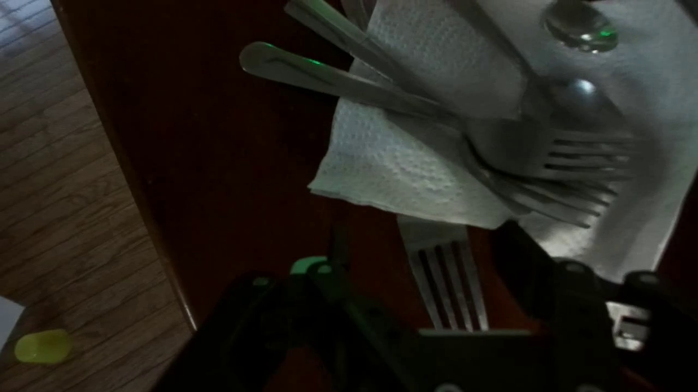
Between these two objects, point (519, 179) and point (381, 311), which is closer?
point (381, 311)

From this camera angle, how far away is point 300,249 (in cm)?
18.2

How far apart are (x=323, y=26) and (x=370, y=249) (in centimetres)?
11.9

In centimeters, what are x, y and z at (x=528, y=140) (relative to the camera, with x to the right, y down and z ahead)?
(7.5, -2.5, 17.0)

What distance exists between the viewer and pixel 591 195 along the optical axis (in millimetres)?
168

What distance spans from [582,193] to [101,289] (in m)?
1.127

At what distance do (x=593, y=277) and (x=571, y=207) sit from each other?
0.188 feet

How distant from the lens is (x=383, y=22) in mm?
197

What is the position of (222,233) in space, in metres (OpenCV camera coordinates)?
(-0.060, 0.017, 0.188)

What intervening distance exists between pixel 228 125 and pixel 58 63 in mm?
1367

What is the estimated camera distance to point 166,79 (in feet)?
0.700

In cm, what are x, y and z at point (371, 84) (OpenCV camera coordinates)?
(0.9, -5.4, 19.1)

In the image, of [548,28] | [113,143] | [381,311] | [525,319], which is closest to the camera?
[381,311]

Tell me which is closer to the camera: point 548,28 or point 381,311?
point 381,311

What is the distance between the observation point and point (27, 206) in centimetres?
108.7

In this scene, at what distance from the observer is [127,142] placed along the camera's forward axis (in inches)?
8.10

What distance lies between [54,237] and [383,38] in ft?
3.881

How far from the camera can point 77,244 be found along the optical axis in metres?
1.041

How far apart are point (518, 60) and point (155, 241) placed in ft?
0.628

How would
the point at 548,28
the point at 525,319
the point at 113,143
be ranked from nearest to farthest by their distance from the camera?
1. the point at 525,319
2. the point at 548,28
3. the point at 113,143

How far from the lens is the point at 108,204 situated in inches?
41.94

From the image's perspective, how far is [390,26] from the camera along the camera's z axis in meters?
0.196

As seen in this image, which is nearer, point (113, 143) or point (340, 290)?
point (340, 290)
